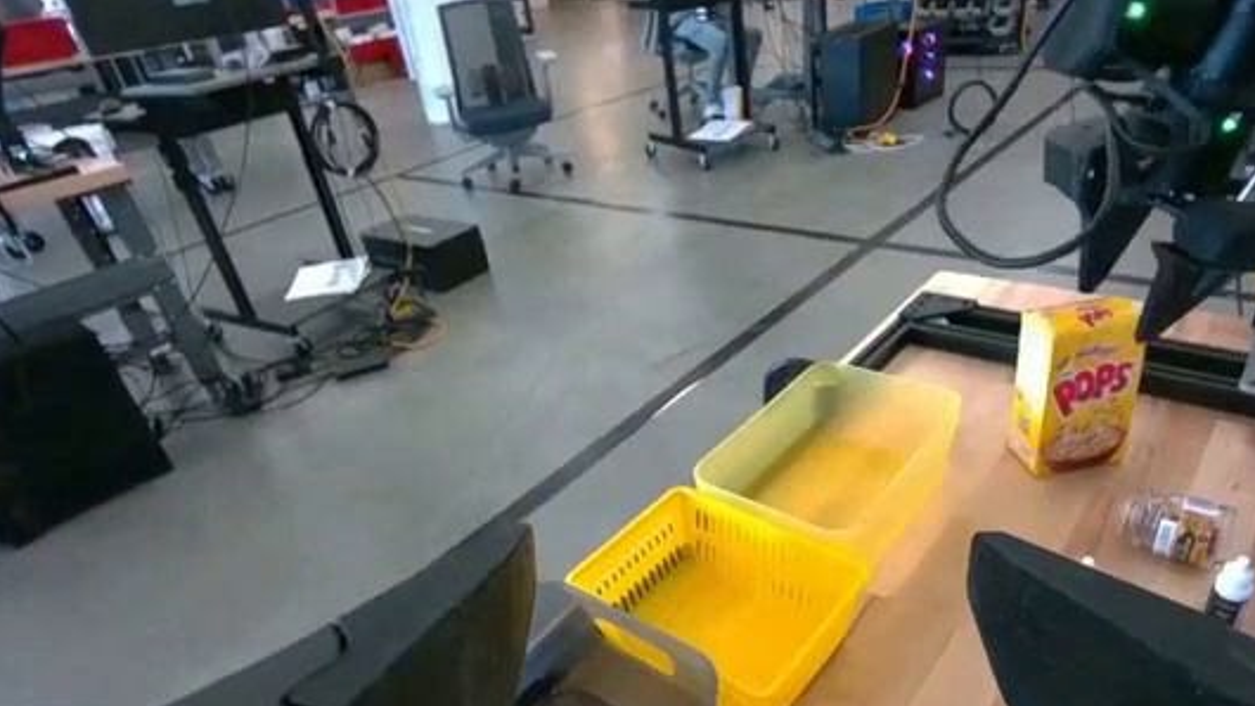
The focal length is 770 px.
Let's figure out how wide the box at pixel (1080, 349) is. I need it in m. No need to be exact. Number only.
0.08
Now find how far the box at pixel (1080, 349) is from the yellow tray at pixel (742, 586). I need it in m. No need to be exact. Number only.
0.28
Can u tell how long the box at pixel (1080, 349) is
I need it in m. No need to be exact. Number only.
0.13
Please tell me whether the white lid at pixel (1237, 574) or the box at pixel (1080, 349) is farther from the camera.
box
